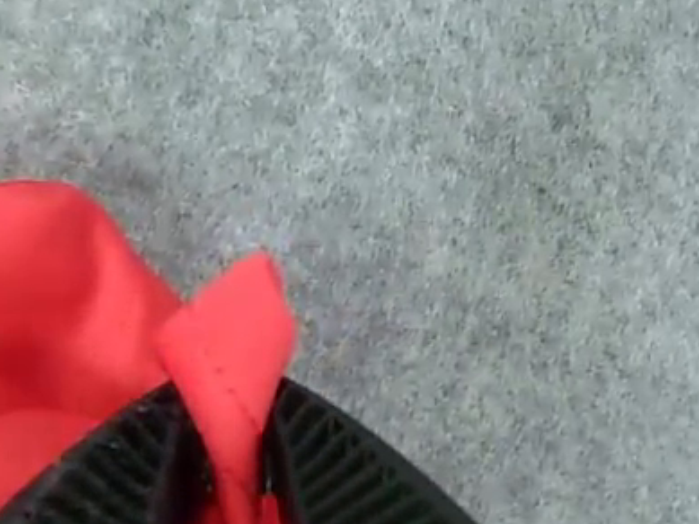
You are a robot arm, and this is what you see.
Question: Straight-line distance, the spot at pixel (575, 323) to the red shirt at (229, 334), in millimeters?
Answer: About 98 mm.

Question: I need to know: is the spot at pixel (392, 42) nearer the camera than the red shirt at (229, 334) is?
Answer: No.

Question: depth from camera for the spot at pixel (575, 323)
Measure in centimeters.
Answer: About 19.8 cm.

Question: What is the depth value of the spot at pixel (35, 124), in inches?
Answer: About 5.9 in.

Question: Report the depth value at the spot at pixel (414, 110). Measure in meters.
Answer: About 0.182 m.

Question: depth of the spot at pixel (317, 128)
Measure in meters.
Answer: About 0.173 m.

